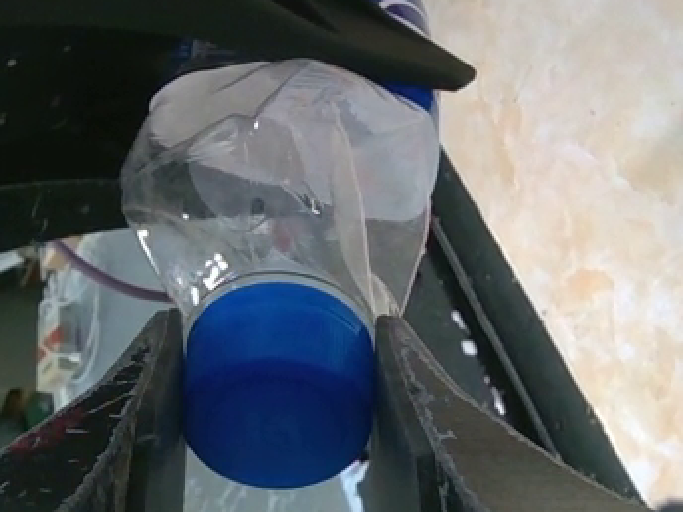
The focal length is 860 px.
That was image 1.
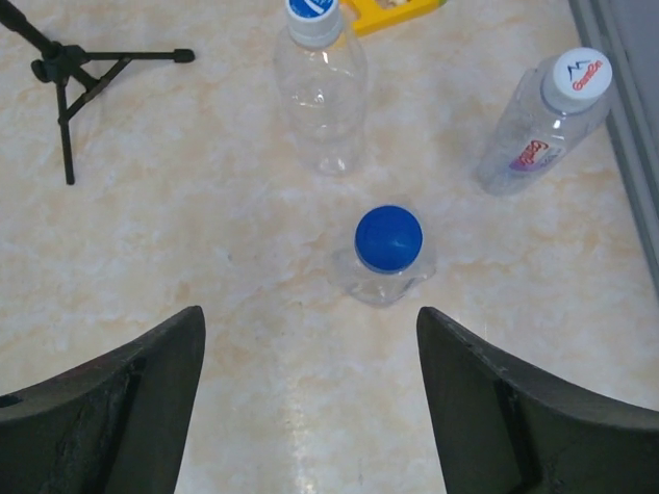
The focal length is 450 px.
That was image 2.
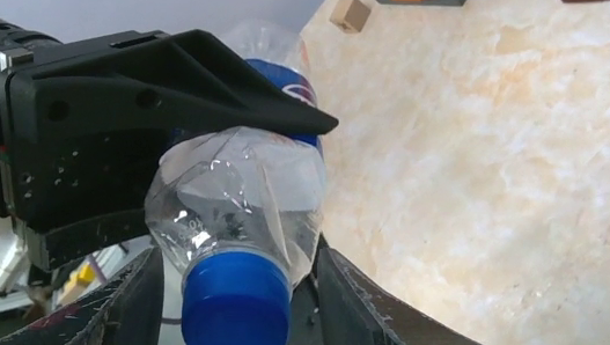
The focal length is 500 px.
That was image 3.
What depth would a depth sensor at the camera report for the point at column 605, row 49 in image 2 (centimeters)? 45
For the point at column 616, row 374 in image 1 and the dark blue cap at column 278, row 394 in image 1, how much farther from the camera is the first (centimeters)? 22
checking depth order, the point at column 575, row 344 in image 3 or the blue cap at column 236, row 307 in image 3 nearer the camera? blue cap at column 236, row 307 in image 3
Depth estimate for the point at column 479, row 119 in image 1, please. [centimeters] 44
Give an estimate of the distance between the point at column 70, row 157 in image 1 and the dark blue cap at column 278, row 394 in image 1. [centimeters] 10
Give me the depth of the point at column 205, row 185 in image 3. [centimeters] 17
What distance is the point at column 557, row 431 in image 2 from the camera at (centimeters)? 6
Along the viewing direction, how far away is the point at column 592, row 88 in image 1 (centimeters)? 38
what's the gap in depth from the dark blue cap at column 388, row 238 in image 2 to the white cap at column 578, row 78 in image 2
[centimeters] 5
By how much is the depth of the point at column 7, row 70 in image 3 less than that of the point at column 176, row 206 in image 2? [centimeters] 30
